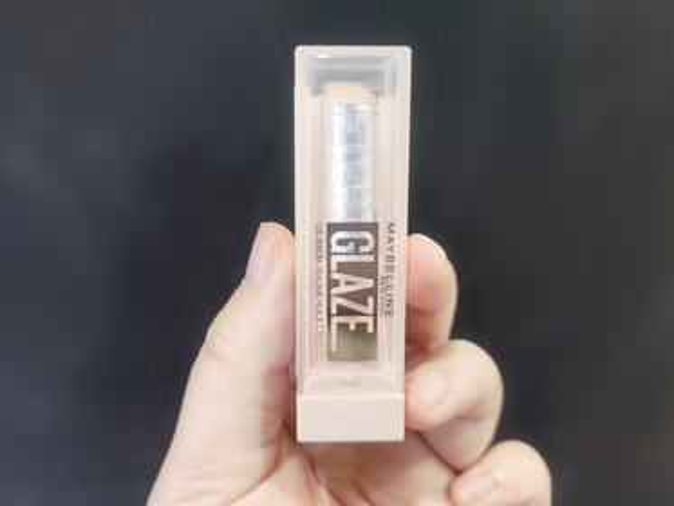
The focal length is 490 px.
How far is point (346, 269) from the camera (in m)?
0.092
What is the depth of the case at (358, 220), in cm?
10.3
